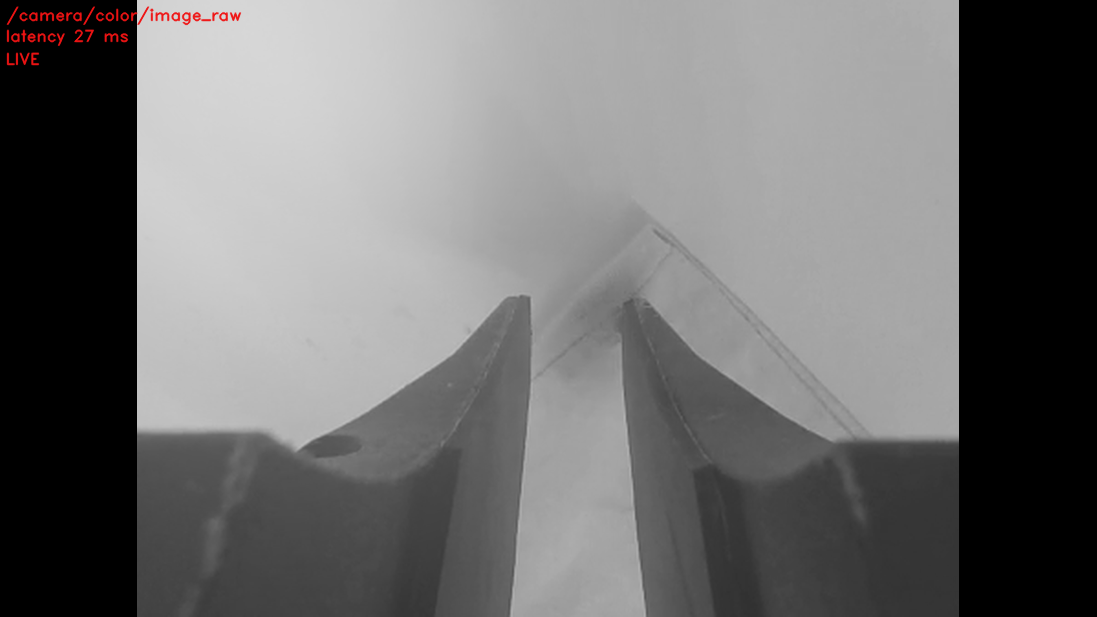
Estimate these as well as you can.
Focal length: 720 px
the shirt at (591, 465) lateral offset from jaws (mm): 4 right
